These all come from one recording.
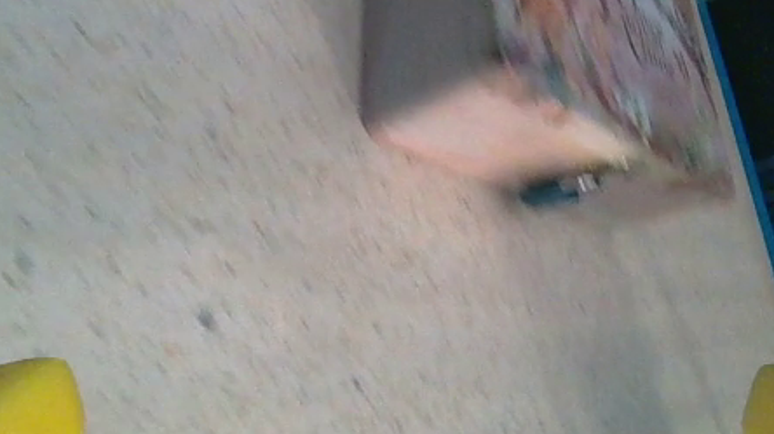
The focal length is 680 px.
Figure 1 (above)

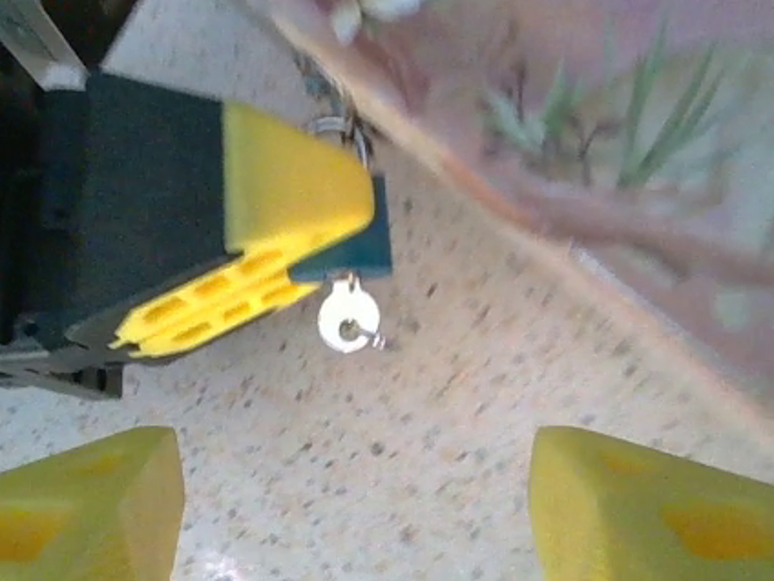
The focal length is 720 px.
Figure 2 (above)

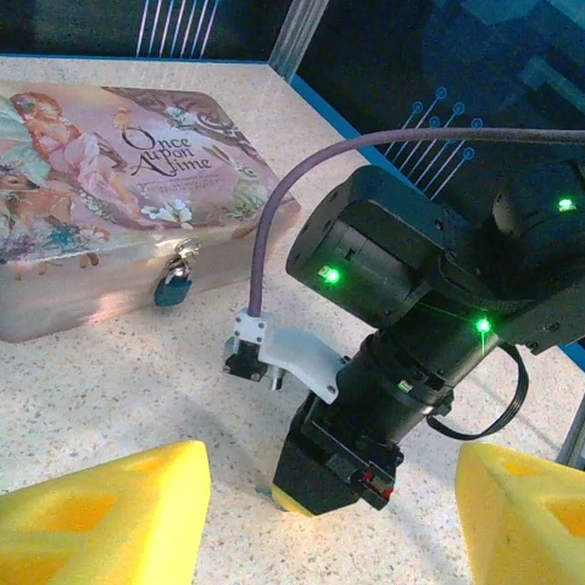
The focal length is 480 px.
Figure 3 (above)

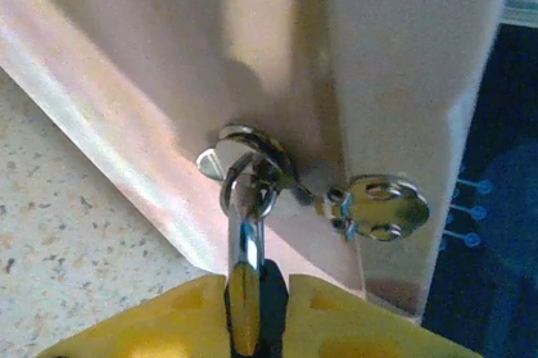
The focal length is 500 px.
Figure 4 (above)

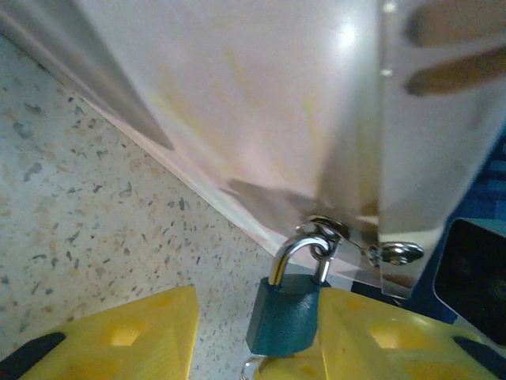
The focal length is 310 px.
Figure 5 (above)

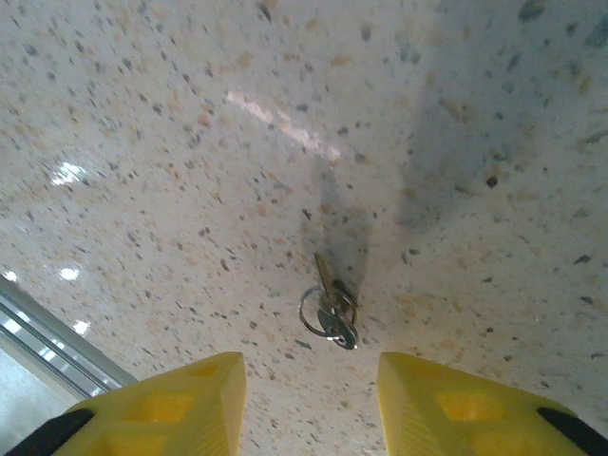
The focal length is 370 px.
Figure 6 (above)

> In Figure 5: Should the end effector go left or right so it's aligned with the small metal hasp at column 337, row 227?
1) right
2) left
1
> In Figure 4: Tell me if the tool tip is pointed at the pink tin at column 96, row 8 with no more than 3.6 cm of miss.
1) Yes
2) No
2
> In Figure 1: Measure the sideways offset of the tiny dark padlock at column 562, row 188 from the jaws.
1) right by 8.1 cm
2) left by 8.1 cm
1
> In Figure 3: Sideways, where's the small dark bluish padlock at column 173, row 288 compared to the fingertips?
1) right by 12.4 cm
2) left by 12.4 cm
2
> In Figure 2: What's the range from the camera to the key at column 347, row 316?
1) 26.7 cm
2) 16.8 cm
2
